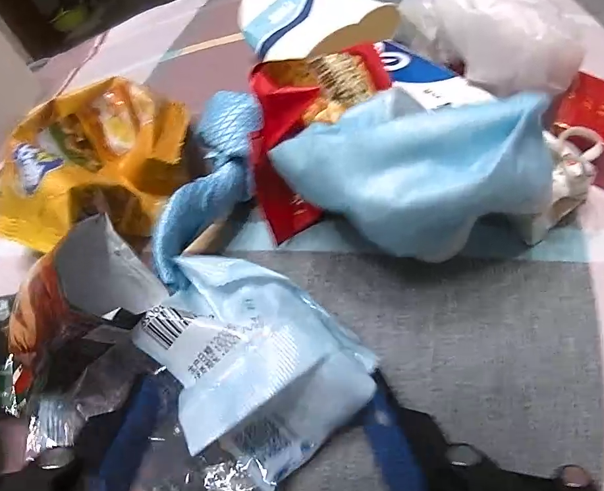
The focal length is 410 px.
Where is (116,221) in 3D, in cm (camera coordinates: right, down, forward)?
(-8.1, -1.2, 16.6)

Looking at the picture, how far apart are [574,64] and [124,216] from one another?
0.212 meters

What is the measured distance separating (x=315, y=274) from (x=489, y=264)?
66 mm

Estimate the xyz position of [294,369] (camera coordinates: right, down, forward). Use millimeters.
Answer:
(-2, 32, 101)

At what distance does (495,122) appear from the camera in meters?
0.092

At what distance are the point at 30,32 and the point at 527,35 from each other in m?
3.084

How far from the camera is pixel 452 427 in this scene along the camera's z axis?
0.359 ft

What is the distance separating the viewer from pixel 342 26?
19.9 cm

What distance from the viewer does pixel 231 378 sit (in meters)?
0.105

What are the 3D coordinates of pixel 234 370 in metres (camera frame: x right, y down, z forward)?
(-0.018, 0.034, 0.106)

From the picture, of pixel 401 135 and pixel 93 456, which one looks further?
pixel 401 135

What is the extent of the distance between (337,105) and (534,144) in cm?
6.8

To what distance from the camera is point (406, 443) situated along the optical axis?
83 mm

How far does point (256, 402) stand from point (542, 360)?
92 mm

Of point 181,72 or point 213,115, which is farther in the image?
point 181,72

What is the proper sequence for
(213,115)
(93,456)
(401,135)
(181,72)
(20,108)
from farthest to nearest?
(20,108) > (181,72) > (213,115) > (401,135) > (93,456)

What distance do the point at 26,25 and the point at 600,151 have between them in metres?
3.118

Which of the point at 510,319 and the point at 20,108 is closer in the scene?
the point at 510,319

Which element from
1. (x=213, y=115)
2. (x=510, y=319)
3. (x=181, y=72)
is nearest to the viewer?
(x=510, y=319)

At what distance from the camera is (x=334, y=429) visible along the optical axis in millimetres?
110

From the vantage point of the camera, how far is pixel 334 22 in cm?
20.3

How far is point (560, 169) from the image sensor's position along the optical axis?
12.5cm

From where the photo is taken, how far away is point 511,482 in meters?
0.068
